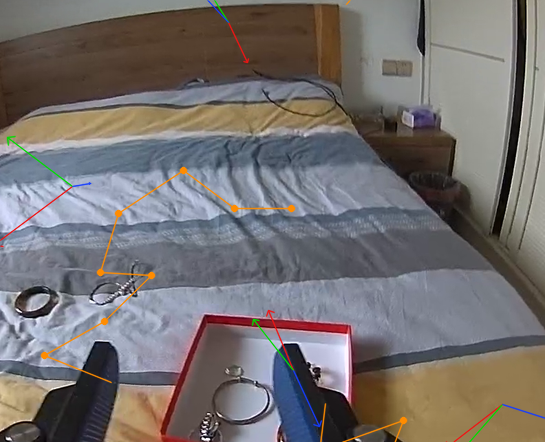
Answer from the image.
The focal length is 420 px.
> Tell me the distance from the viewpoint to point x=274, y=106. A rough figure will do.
Approx. 1.7 m
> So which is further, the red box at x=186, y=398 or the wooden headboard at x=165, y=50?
The wooden headboard
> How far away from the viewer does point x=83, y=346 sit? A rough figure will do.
Approx. 0.5 m
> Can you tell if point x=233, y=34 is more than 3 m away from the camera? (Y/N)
N
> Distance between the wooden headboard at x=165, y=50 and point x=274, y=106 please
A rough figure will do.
Approx. 0.6 m
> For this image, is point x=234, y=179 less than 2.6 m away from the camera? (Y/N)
Y
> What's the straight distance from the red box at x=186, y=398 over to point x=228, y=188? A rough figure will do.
Approx. 0.6 m
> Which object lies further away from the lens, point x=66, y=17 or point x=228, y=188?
Point x=66, y=17
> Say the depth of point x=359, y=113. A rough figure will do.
Approx. 2.1 m
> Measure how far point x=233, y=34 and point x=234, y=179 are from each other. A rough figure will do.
Approx. 1.1 m
